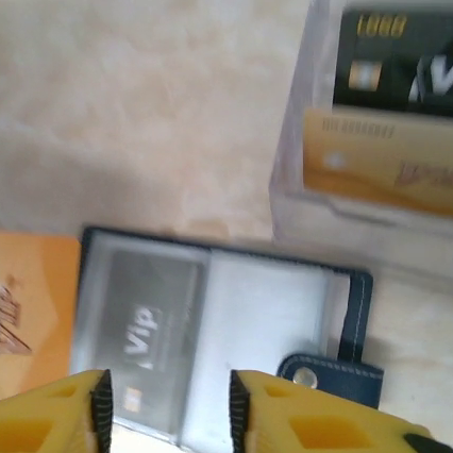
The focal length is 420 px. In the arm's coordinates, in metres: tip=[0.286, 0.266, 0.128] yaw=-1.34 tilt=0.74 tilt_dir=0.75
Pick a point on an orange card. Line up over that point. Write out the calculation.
Orange card: pixel (5, 319)
Going straight down, the gripper lands at: (268, 348)
Offset right in the image ~ -0.090 m
Offset up in the image ~ 0.014 m
Image right, in the arm's axes = (cos(yaw), sin(yaw)) = (cos(-1.34), sin(-1.34)) = (0.229, -0.973)
Image up, in the arm's axes = (-sin(yaw), cos(yaw)) = (0.973, 0.229)
Move = offset right * image right + offset up * image up = -0.090 * (0.229, -0.973) + 0.014 * (0.973, 0.229) = (-0.007, 0.091) m
Target = tip + move = (0.286, 0.266) + (-0.007, 0.091) = (0.279, 0.357) m
Length of the move = sqrt((-0.007)**2 + 0.091**2) = 0.091 m
Lined up before the move (within 0.02 m)? 0.091 >= 0.02, so no
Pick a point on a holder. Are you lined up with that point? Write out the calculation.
Holder: pixel (275, 334)
Going straight down, the gripper lands at: (268, 348)
Offset right in the image ~ 0.005 m
Offset up in the image ~ 0.006 m
Image right, in the arm's axes = (cos(yaw), sin(yaw)) = (cos(-1.34), sin(-1.34)) = (0.229, -0.973)
Image up, in the arm's axes = (-sin(yaw), cos(yaw)) = (0.973, 0.229)
Move = offset right * image right + offset up * image up = 0.005 * (0.229, -0.973) + 0.006 * (0.973, 0.229) = (0.007, -0.003) m
Target = tip + move = (0.286, 0.266) + (0.007, -0.003) = (0.293, 0.263) m
Length of the move = sqrt(0.007**2 + (-0.003)**2) = 0.008 m
Lined up (within 0.02 m)? 0.008 < 0.02, so yes
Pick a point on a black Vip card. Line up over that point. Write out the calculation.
Black Vip card: pixel (424, 73)
Going straight down, the gripper lands at: (268, 348)
Offset right in the image ~ 0.069 m
Offset up in the image ~ 0.102 m
Image right, in the arm's axes = (cos(yaw), sin(yaw)) = (cos(-1.34), sin(-1.34)) = (0.229, -0.973)
Image up, in the arm's axes = (-sin(yaw), cos(yaw)) = (0.973, 0.229)
Move = offset right * image right + offset up * image up = 0.069 * (0.229, -0.973) + 0.102 * (0.973, 0.229) = (0.115, -0.044) m
Target = tip + move = (0.286, 0.266) + (0.115, -0.044) = (0.401, 0.222) m
Length of the move = sqrt(0.115**2 + (-0.044)**2) = 0.123 m
Lined up before the move (within 0.02 m)? 0.123 >= 0.02, so no
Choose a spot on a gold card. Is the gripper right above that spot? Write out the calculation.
Gold card: pixel (407, 169)
Going straight down, the gripper lands at: (268, 348)
Offset right in the image ~ 0.061 m
Offset up in the image ~ 0.071 m
Image right, in the arm's axes = (cos(yaw), sin(yaw)) = (cos(-1.34), sin(-1.34)) = (0.229, -0.973)
Image up, in the arm's axes = (-sin(yaw), cos(yaw)) = (0.973, 0.229)
Move = offset right * image right + offset up * image up = 0.061 * (0.229, -0.973) + 0.071 * (0.973, 0.229) = (0.083, -0.043) m
Target = tip + move = (0.286, 0.266) + (0.083, -0.043) = (0.369, 0.223) m
Length of the move = sqrt(0.083**2 + (-0.043)**2) = 0.093 m
Lined up (within 0.02 m)? 0.093 >= 0.02, so no
